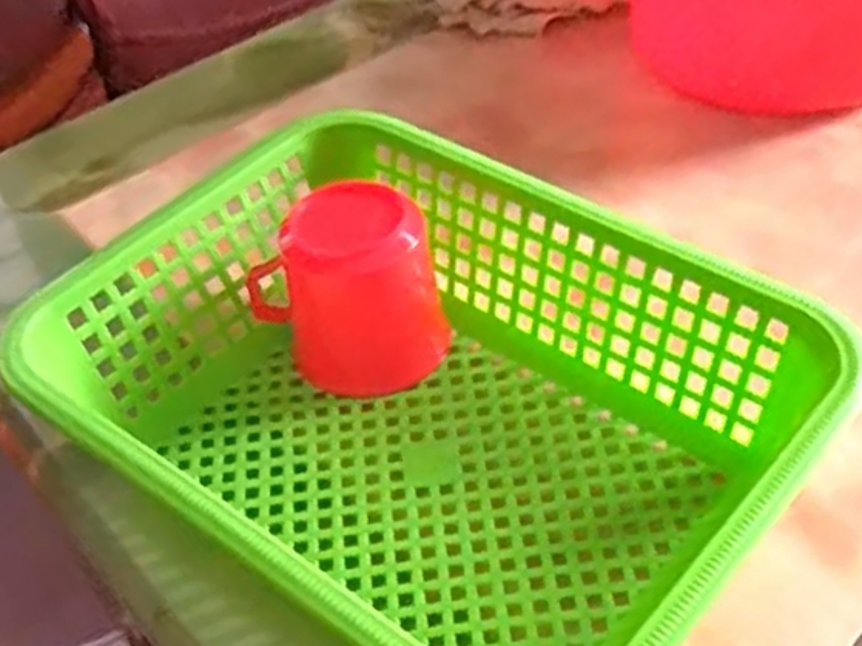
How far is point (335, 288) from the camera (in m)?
0.445
